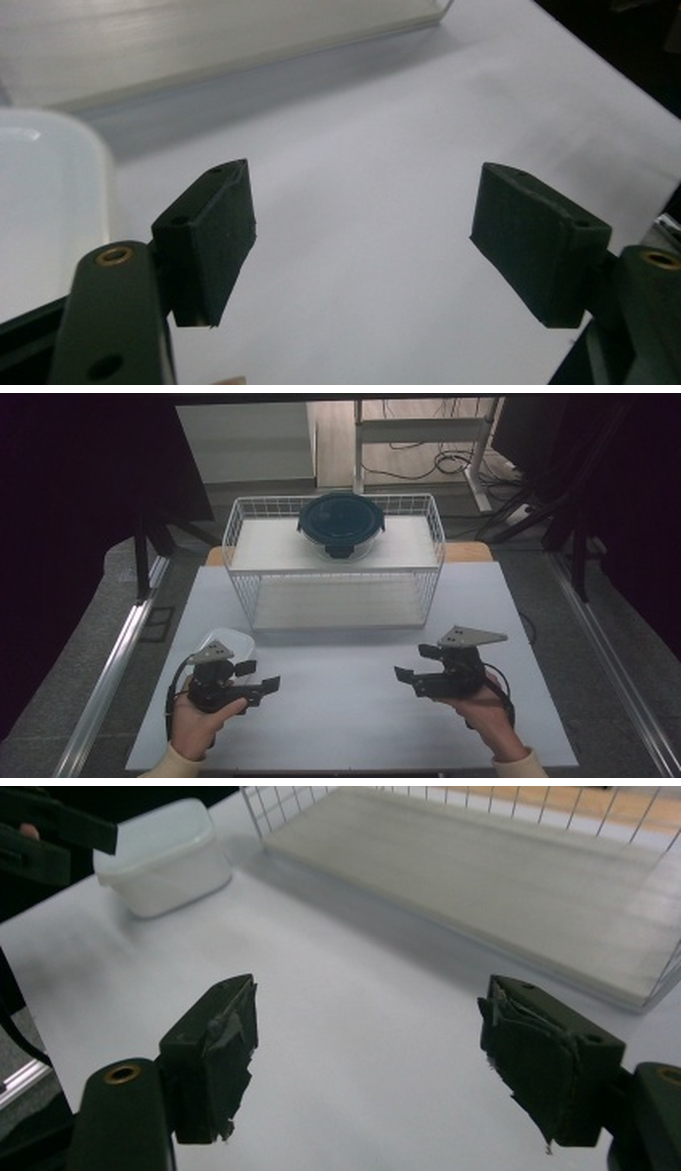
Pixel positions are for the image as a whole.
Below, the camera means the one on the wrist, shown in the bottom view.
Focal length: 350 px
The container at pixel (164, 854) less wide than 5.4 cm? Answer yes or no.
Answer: no
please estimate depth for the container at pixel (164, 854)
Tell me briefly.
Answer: Somewhere near 33.4 cm.
